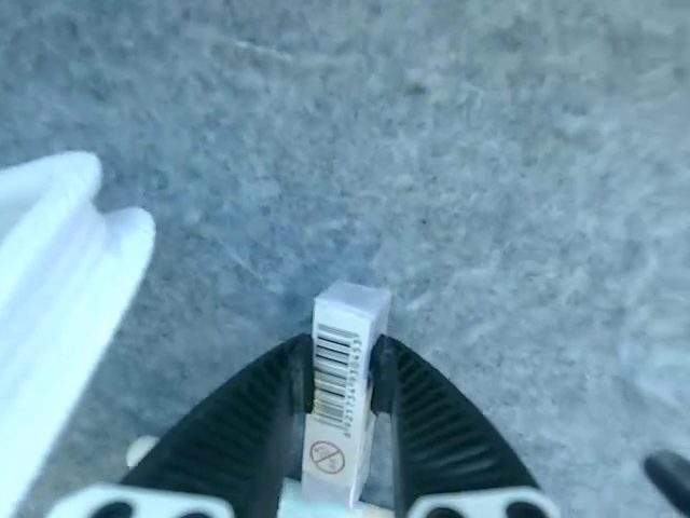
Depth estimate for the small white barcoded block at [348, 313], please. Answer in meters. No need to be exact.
~0.11 meters
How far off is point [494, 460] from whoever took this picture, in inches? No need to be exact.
~3 inches
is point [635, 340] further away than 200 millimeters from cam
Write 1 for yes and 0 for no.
0
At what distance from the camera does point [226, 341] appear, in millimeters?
~139 millimeters
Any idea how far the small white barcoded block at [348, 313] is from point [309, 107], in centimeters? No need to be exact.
~5 centimeters
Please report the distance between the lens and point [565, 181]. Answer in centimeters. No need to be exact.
~12 centimeters
